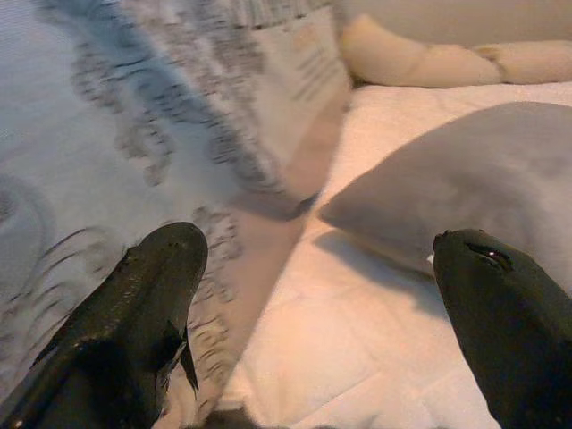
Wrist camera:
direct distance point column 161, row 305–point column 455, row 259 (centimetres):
6.8
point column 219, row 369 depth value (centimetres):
31.6
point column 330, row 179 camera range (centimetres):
62.0
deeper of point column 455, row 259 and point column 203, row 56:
point column 203, row 56
